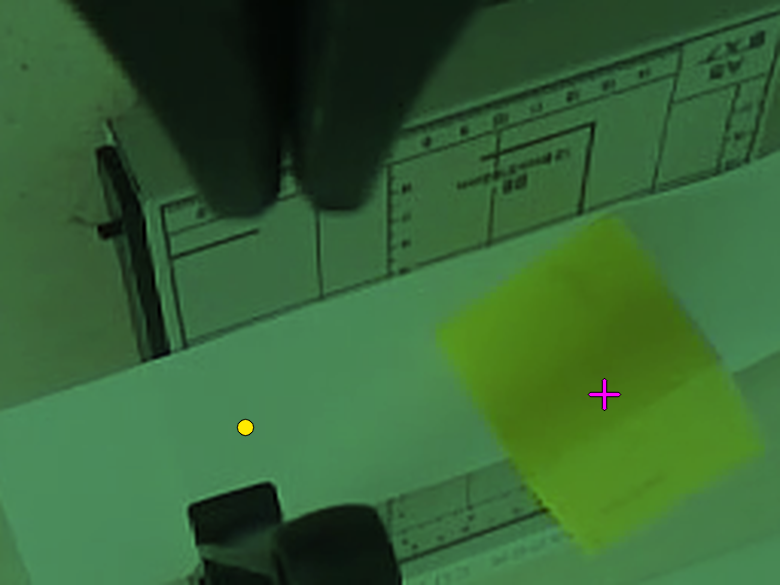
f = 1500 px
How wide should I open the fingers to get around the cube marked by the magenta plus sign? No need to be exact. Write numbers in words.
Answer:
six centimetres
